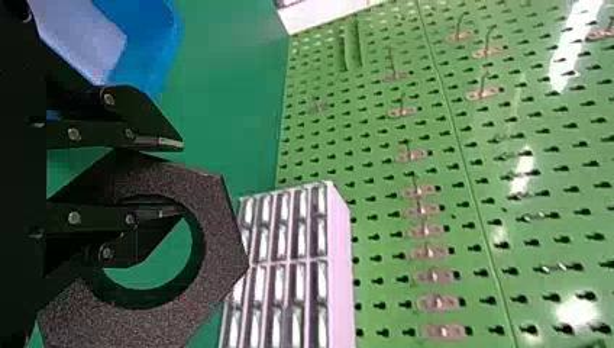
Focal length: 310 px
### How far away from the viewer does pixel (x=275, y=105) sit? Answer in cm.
101.7 cm.

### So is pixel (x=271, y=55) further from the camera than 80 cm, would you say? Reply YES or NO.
YES.

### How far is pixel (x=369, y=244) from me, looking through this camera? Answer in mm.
711 mm.

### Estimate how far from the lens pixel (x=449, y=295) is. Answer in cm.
59.9 cm.

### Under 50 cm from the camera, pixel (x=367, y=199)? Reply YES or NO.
NO.

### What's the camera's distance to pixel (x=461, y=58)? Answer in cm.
88.8 cm.

